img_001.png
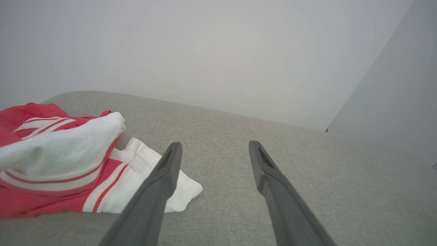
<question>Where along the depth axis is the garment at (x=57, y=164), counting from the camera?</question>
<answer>13.0cm</answer>
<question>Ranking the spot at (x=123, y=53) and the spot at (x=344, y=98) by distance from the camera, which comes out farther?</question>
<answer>the spot at (x=344, y=98)</answer>
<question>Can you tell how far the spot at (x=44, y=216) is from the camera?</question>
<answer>16.5cm</answer>
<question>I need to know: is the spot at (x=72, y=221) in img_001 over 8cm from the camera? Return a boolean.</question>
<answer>true</answer>
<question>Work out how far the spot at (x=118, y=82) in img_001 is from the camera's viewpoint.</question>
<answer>54.4cm</answer>
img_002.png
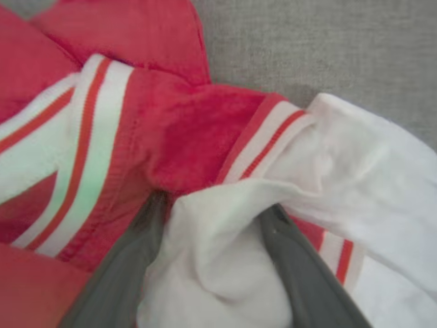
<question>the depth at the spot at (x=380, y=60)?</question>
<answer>10.5cm</answer>
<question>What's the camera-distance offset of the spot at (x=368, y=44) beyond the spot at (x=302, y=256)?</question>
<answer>3.5cm</answer>
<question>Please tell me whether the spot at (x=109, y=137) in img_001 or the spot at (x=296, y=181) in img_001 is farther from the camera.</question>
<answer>the spot at (x=296, y=181) in img_001</answer>
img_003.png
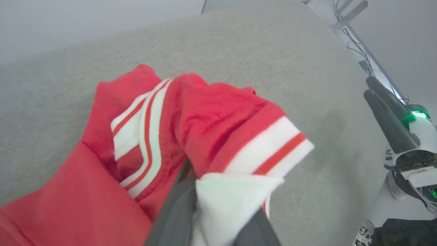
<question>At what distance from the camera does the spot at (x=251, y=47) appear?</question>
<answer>35.3cm</answer>
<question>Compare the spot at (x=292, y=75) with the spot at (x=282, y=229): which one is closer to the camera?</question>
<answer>the spot at (x=282, y=229)</answer>
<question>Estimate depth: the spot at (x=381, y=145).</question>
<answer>42.6cm</answer>
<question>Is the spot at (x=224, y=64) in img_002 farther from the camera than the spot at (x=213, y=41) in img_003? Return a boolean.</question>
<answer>false</answer>
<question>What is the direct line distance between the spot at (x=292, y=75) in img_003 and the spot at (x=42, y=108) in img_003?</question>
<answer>38.1cm</answer>
